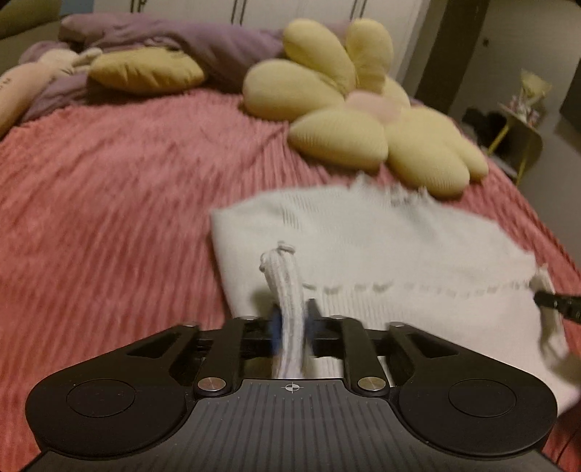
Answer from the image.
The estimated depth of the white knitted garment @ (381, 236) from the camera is 271 millimeters.
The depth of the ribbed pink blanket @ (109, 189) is 255 millimeters.
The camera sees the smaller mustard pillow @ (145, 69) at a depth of 416 millimeters.
